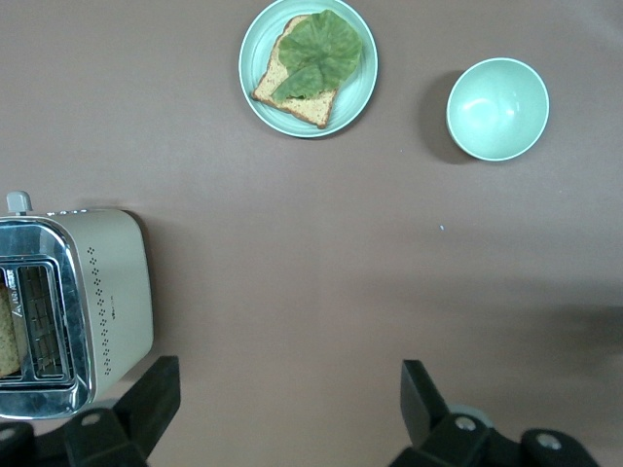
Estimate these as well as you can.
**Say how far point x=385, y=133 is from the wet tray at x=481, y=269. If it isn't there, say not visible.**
not visible

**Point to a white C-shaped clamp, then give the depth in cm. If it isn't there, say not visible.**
not visible

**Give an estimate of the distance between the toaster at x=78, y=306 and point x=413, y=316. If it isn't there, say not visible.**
46.5 cm

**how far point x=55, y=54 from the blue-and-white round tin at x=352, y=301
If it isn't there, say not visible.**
not visible

